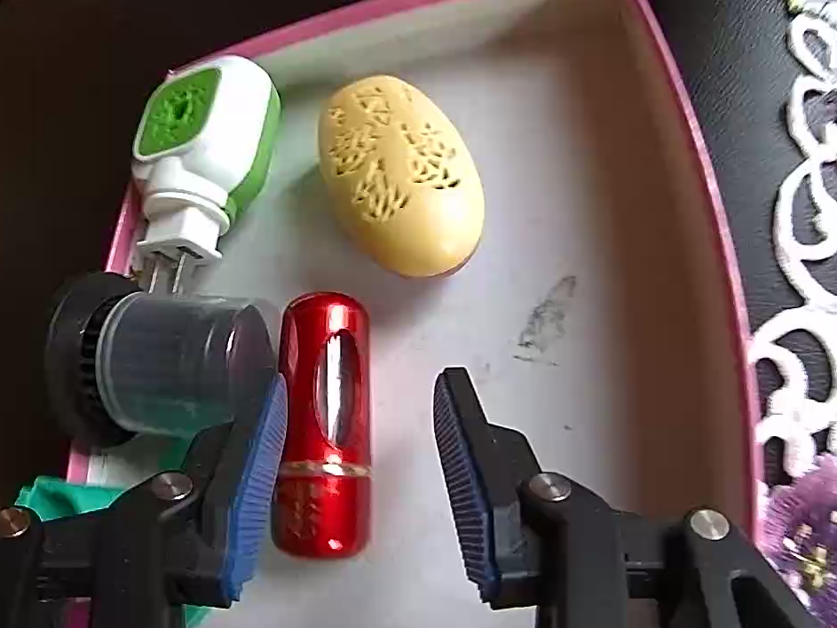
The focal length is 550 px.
Is it the yellow egg-shaped case or the pink-rimmed white box that's farther from the camera?
(A) the yellow egg-shaped case (B) the pink-rimmed white box
(A) the yellow egg-shaped case
How wide does the yellow egg-shaped case measure?
(A) 1.7 inches (B) 0.9 inches (C) 0.5 inches
(A) 1.7 inches
Please compute the straight-line distance between the red cylinder @ (323,414) and the yellow egg-shaped case @ (402,175).
(A) 1.4 inches (B) 5.0 inches (C) 2.7 inches (D) 9.3 inches
(C) 2.7 inches
